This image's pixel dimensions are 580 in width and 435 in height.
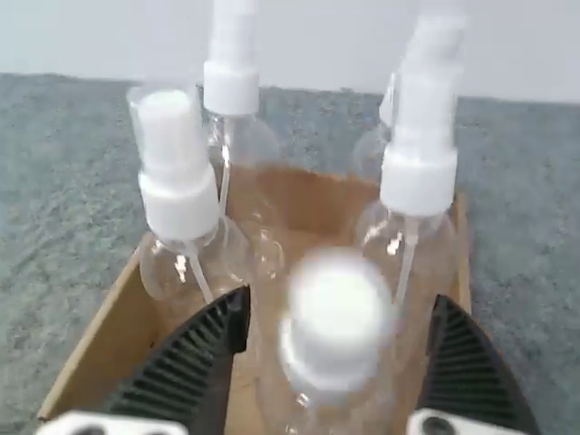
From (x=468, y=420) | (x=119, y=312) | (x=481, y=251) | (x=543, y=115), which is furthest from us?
(x=543, y=115)

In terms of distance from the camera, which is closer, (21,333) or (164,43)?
(21,333)

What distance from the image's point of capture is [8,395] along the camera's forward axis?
0.723 ft

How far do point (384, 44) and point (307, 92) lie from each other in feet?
0.322

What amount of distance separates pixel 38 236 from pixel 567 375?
373 millimetres

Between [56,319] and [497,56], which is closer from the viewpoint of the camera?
[56,319]

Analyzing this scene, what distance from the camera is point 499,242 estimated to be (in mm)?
305

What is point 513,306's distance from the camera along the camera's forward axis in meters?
0.267

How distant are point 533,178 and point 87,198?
14.89 inches

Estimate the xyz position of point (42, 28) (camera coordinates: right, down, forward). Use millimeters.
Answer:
(-281, -208, 447)

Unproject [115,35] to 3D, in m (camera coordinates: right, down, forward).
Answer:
(-0.201, -0.201, 0.451)

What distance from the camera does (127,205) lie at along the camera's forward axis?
1.119 ft

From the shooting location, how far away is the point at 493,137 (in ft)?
1.283

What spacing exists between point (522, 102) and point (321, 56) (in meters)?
0.217

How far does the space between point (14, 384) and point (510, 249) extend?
1.075 ft

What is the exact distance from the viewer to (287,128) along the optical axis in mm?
431

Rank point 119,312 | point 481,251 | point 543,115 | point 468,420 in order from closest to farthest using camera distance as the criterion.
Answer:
1. point 468,420
2. point 119,312
3. point 481,251
4. point 543,115

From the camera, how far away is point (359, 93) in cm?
46.9

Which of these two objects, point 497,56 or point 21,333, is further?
point 497,56

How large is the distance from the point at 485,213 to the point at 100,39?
17.15 inches

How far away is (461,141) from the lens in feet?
1.290

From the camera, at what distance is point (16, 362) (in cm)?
23.2

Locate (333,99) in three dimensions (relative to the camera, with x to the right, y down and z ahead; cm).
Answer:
(4.1, -13.6, 46.7)
